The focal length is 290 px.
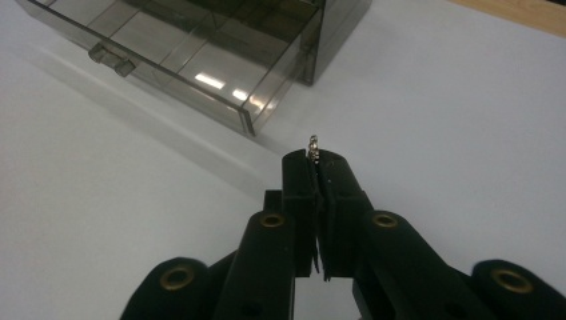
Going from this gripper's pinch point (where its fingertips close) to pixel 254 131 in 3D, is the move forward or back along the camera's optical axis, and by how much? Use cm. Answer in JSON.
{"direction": "forward", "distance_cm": 7.3}

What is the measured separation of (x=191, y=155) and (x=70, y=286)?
0.107m

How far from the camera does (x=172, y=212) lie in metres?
0.193

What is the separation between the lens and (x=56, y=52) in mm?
262

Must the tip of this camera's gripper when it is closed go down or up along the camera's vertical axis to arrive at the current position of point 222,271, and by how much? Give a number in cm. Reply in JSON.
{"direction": "down", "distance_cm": 1.9}

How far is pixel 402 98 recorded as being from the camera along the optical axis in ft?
0.797

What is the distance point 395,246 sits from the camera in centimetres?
6.3

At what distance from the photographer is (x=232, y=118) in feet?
0.580

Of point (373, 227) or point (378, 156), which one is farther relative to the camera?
point (378, 156)

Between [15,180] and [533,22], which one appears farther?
[533,22]

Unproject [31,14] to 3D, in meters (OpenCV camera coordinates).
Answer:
(-0.211, -0.122, 0.243)

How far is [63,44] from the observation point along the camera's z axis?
26.7cm

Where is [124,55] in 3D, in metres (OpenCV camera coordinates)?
(-0.105, -0.069, 0.191)

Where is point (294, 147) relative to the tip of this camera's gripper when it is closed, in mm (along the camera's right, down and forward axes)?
(0, -16, 107)

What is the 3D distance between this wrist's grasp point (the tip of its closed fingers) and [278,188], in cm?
9.2

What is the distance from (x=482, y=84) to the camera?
0.251 meters

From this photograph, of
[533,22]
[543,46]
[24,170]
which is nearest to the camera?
[24,170]

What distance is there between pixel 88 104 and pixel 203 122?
9.7cm

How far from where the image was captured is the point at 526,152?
0.219 m

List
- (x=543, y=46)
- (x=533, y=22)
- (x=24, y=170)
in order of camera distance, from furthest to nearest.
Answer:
(x=533, y=22)
(x=543, y=46)
(x=24, y=170)

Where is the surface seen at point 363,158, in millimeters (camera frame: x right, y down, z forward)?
(60, -1, 215)

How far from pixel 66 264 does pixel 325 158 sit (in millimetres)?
177

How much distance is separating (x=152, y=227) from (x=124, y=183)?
0.041 metres

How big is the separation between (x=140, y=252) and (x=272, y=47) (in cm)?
17.6

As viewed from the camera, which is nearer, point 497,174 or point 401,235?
point 401,235

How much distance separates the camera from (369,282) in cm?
6.9

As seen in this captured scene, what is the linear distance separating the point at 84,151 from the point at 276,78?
0.153 metres
